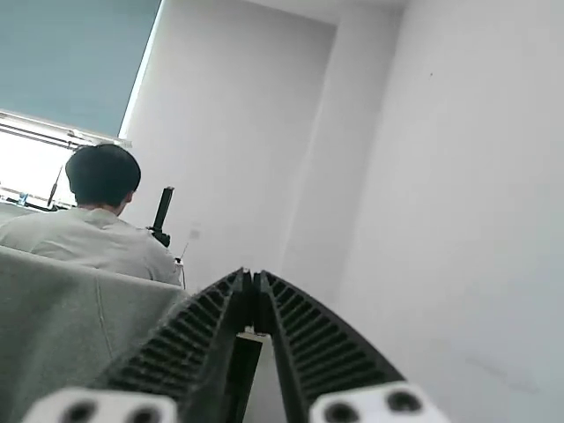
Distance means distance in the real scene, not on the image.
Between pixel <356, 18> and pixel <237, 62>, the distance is 0.66 meters.
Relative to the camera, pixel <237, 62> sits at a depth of 2.19 meters.
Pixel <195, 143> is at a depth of 2.13 meters.
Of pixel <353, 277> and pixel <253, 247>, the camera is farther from pixel <253, 247>.
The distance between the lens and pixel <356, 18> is 2.08 meters.
